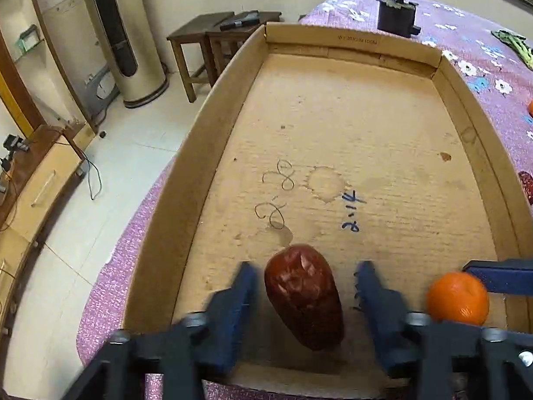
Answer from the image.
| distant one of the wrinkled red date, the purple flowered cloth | The purple flowered cloth. |
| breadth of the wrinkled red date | 3cm. |
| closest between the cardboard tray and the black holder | The cardboard tray. |
